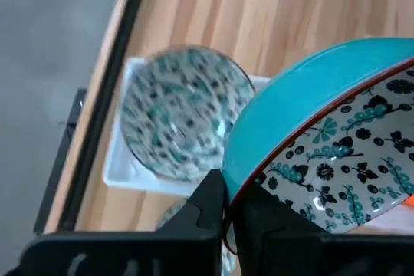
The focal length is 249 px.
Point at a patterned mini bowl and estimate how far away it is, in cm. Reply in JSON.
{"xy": [183, 115], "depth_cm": 25.8}
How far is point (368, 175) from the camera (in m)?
0.147
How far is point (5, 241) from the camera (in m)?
1.153
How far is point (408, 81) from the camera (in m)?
0.112
